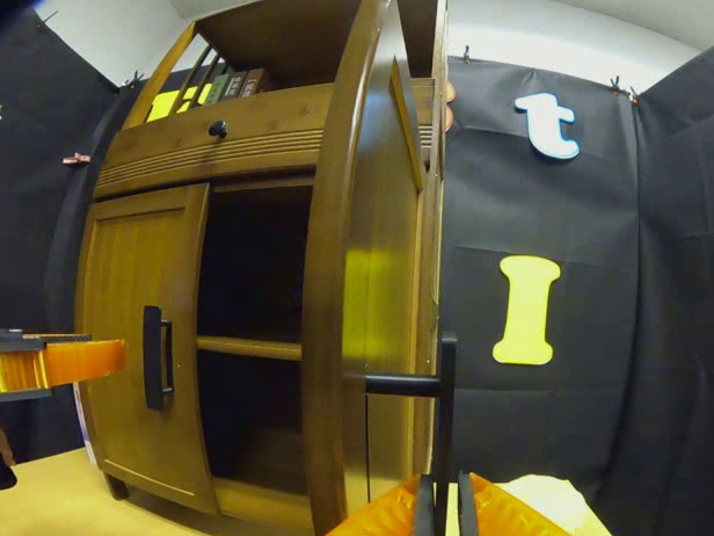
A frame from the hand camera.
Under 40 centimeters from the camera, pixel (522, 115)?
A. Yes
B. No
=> B
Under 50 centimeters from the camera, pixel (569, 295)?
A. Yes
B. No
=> B
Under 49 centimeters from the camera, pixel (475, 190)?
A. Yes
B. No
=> B
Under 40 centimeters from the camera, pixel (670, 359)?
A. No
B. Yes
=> A
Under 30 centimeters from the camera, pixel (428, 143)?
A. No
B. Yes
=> A
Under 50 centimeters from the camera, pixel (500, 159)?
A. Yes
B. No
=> B
